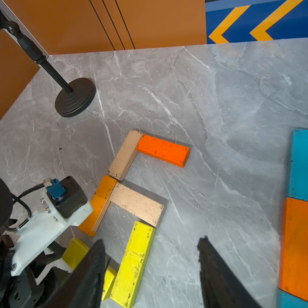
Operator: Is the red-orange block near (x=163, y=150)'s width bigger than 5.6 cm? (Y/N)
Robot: N
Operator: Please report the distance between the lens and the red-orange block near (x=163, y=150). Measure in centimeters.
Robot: 28.4 cm
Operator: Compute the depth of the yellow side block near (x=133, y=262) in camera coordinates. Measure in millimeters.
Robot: 224 mm
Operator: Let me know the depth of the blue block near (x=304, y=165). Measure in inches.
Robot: 8.3 in
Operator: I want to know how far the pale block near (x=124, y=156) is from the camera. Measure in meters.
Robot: 0.304 m
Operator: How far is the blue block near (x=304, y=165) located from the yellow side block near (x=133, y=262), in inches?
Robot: 9.5 in
